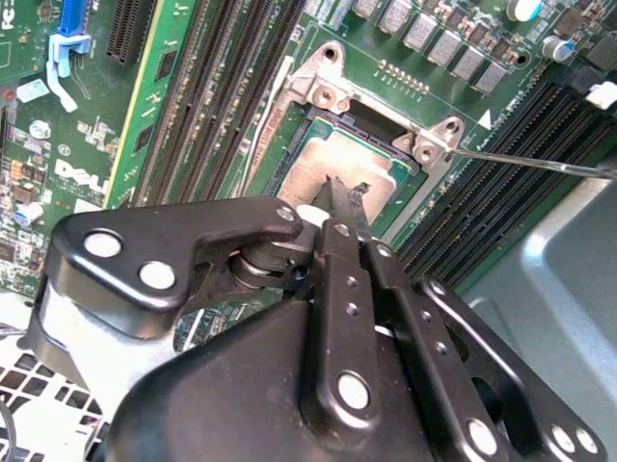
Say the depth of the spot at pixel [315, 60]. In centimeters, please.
around 13.9 centimeters

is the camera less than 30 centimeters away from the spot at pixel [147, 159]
yep

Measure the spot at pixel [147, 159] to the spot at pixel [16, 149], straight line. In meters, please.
around 0.061 meters

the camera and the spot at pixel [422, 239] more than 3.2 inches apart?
yep

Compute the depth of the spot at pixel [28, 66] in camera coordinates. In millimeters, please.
around 123 millimeters

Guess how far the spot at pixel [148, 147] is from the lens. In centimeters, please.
around 15.6 centimeters

